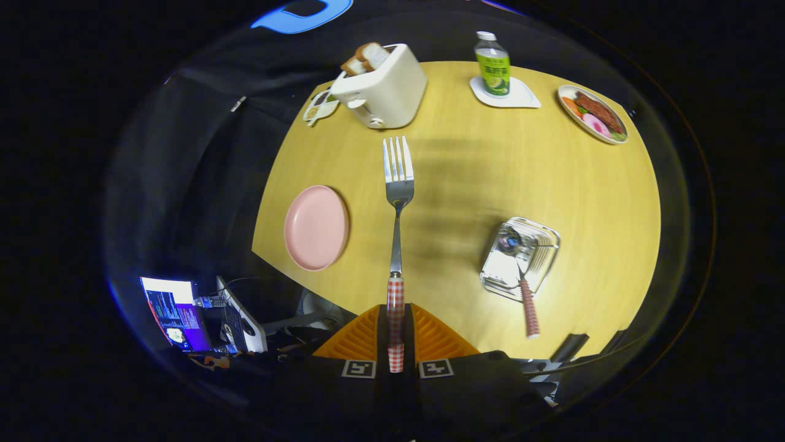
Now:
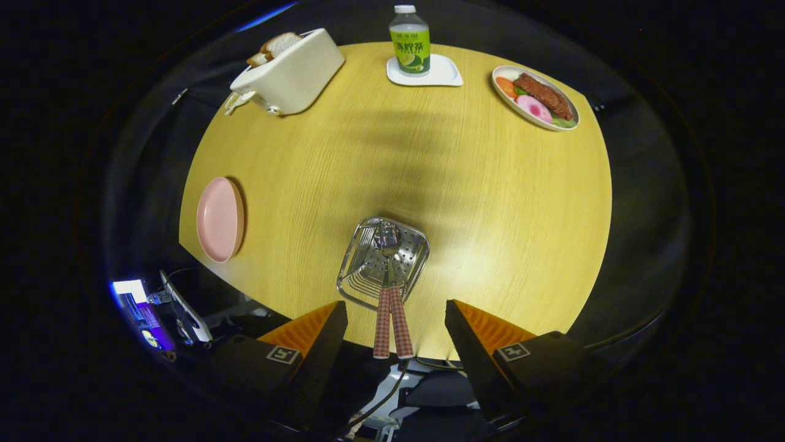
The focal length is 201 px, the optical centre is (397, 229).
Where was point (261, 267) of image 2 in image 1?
[365, 276]
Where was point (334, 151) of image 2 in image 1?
[447, 165]
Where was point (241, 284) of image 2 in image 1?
[332, 294]
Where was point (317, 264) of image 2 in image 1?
[435, 271]
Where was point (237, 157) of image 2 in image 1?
[335, 167]
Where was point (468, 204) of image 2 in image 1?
[566, 212]
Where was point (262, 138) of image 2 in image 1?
[359, 151]
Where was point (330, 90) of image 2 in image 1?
[423, 108]
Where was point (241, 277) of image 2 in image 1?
[333, 287]
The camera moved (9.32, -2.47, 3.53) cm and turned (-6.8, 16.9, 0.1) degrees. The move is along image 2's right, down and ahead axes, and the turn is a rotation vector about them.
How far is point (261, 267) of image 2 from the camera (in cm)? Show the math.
In image 1: (365, 276)
Lens distortion: too large to triangulate
Depth ≈ 32.3 cm
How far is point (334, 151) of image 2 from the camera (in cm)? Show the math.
In image 1: (447, 165)
Lens distortion: too large to triangulate
Depth ≈ 29.8 cm
